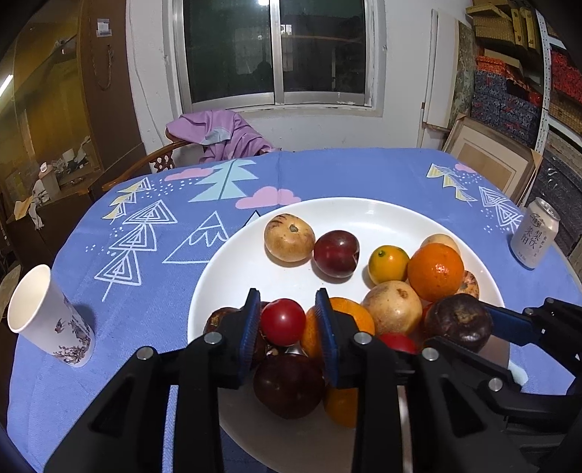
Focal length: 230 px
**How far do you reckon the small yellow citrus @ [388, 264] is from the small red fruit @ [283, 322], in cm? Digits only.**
9.6

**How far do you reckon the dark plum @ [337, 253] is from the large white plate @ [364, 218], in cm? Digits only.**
8.1

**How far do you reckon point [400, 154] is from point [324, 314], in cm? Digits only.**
46.1

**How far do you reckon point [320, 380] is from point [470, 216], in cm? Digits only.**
33.5

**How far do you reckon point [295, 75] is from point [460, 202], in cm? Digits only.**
114.2

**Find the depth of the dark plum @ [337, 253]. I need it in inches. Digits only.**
6.9

